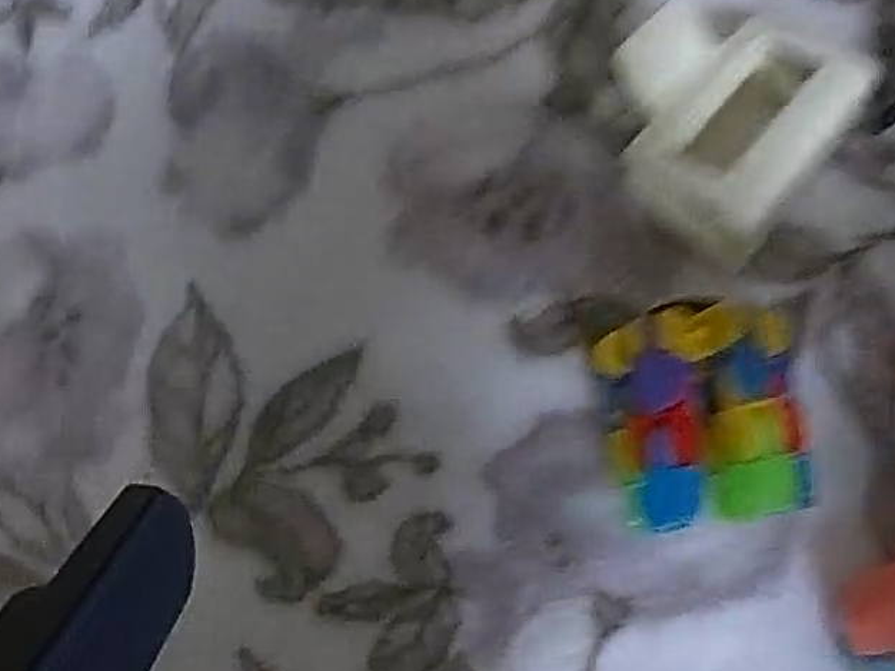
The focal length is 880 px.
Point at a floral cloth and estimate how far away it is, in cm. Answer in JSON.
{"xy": [62, 145], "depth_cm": 22.4}
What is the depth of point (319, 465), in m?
0.188
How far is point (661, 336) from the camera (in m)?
0.159
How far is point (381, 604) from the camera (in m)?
0.176
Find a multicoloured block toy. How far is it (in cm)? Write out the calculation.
Position in the image: (711, 417)
Edges: (603, 426), (797, 399)
Size in the image = √((797 - 603)² + (426 - 399)²) = 196 px
Real size ≈ 3.7 cm
Depth = focal length · real size / size in the image = 880 · 3.7 / 196 = 16.6 cm
